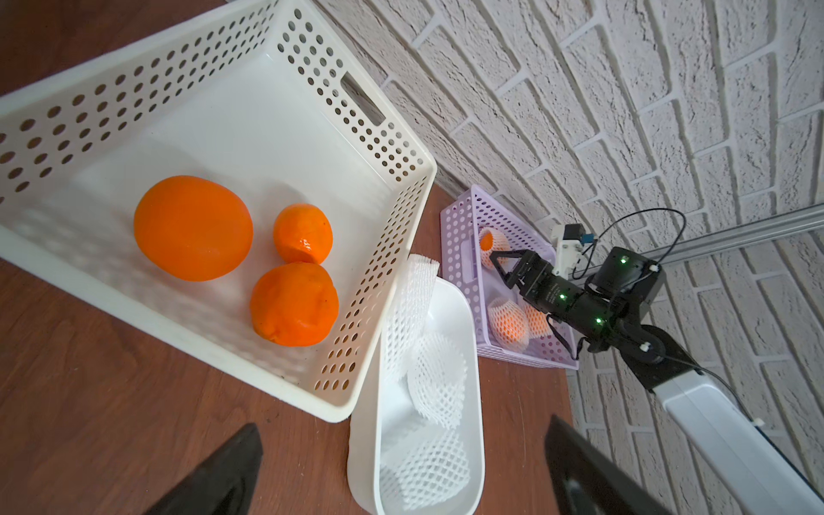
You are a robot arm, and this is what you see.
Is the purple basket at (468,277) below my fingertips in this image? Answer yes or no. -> No.
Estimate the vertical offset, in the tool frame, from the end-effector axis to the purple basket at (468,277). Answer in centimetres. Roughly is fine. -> It's 12 centimetres down.
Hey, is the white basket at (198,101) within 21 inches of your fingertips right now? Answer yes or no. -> yes
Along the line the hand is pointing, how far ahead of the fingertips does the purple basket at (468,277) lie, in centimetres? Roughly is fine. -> About 32 centimetres.
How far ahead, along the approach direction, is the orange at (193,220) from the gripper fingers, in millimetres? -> 138 millimetres along the approach axis.
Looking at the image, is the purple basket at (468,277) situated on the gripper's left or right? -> Right!
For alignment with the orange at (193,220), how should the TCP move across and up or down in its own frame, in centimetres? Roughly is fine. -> Go 15 centimetres left and 2 centimetres up.
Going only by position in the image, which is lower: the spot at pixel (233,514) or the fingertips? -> In the image, the spot at pixel (233,514) appears lower than the fingertips.
